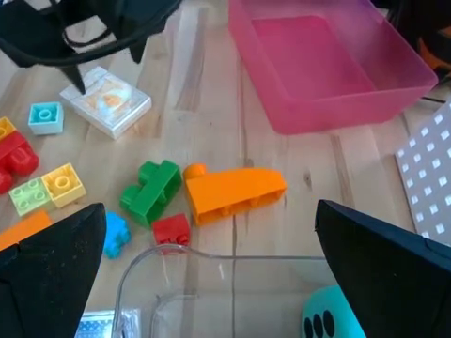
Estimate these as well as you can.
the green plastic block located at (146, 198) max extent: 66 millimetres
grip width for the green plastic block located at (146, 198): 39 millimetres
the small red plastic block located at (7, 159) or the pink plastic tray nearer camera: The small red plastic block
